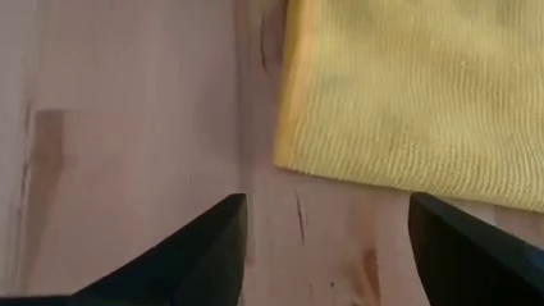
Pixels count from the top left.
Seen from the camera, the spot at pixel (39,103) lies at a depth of 17 cm.
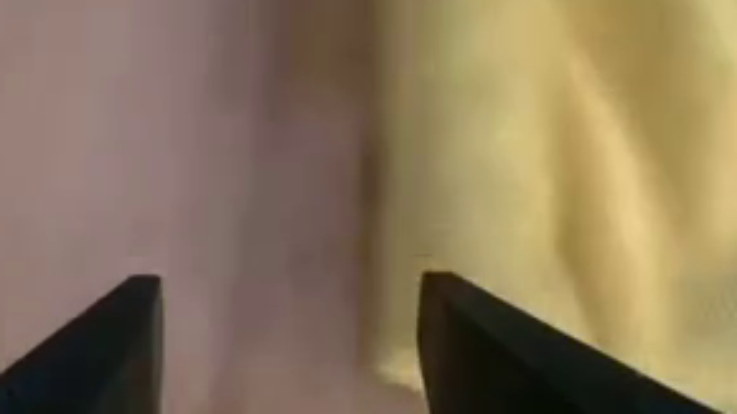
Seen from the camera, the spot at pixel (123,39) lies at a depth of 16 cm.
